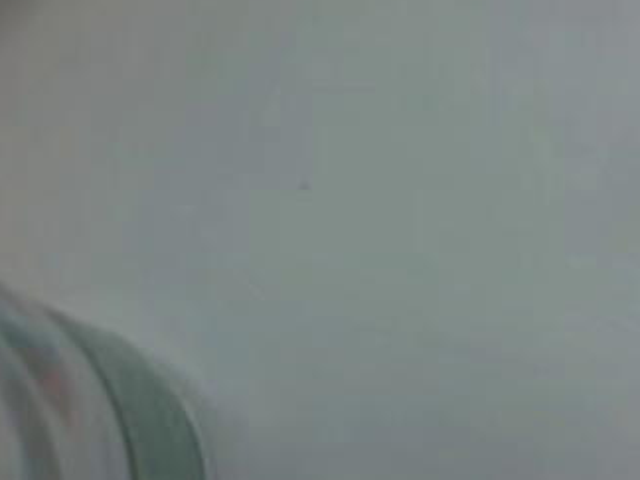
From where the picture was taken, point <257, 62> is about 231 millimetres away.
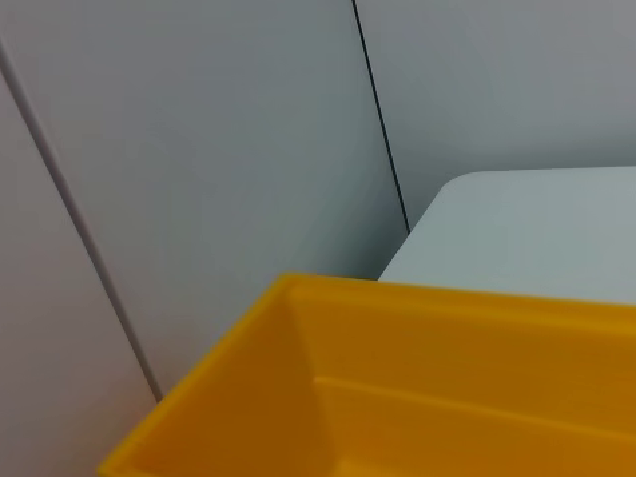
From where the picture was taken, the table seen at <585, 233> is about 584 millimetres away.
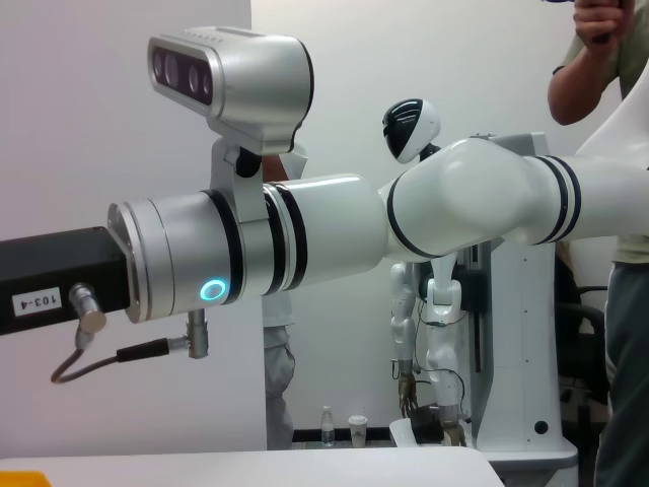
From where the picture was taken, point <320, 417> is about 2882 millimetres away.
